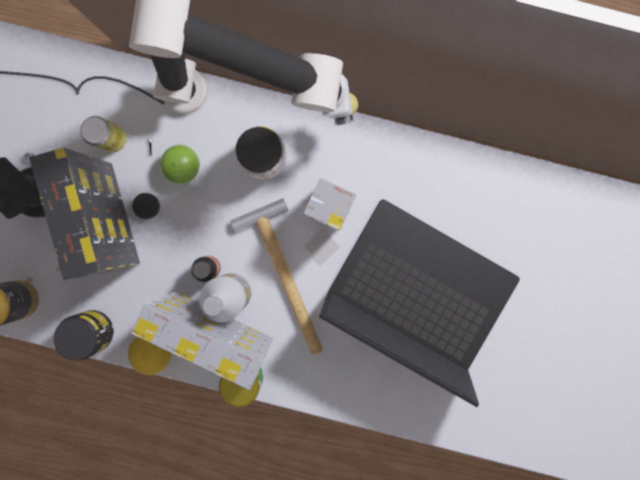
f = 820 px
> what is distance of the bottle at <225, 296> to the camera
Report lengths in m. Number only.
1.35
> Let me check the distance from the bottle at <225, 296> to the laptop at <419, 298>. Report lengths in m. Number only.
0.41
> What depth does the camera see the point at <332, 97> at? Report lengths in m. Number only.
1.18
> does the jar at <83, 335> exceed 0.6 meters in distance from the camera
Yes.
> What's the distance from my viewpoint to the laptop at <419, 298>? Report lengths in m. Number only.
1.57
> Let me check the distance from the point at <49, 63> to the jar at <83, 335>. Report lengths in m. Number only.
0.53
